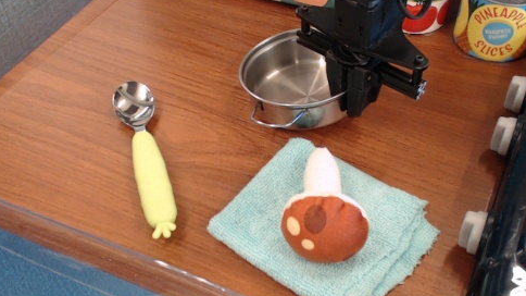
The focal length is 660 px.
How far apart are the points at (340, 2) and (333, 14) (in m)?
0.037
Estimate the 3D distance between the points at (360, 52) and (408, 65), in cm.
4.6
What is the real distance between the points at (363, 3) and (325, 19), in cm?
5.2
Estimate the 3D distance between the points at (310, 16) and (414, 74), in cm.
8.4
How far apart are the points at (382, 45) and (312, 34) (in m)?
0.060
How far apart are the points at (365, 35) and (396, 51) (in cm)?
2.3
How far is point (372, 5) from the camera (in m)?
0.406
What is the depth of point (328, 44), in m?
0.463
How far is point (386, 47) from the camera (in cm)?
43.1
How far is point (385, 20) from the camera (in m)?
0.429
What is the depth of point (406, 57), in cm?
42.3
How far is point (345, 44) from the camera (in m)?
0.436
